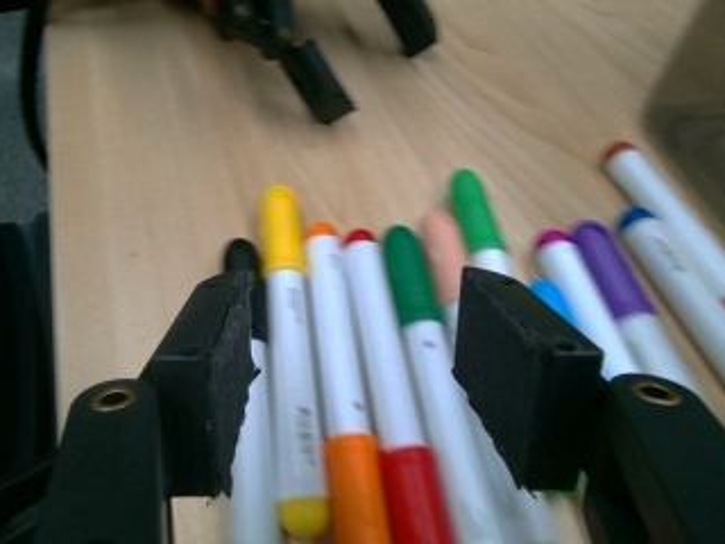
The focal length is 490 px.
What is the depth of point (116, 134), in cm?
25.1
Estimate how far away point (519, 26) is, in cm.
31.5
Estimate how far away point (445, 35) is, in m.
0.308
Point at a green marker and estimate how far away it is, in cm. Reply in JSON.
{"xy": [418, 295], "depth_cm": 18.3}
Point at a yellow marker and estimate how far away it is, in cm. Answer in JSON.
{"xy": [288, 329], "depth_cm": 17.6}
